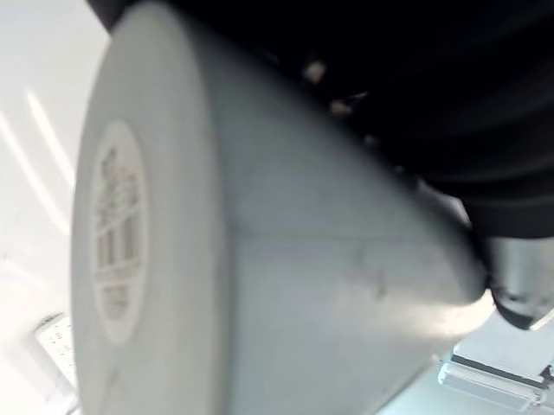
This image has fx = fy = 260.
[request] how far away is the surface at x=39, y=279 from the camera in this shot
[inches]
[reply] about 19.5 inches
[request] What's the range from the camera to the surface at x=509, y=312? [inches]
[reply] about 3.8 inches
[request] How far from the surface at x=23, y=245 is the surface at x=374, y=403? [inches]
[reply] about 24.9 inches
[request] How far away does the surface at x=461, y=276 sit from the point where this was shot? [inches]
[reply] about 3.0 inches
